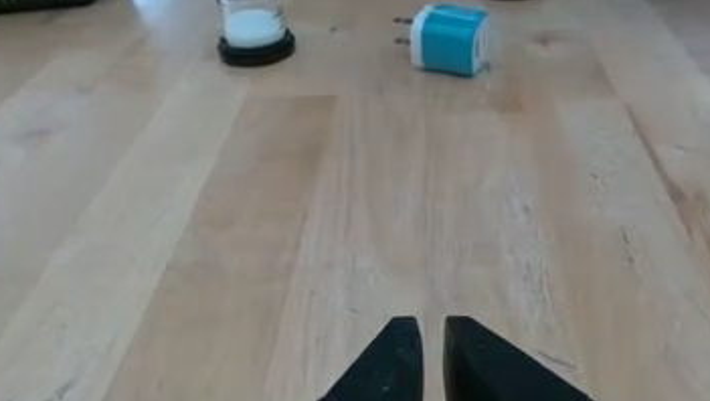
estimated 3D distance, point <59, 37> to point <162, 393> (millimeters): 337
estimated 3D distance, point <704, 282> to point <369, 5> (millimeters): 306
estimated 3D distance, point <116, 47> to point <664, 296> (millimeters): 357
camera depth of point <704, 282> (millimeters): 208
point <162, 393> z-depth (millimeters): 189
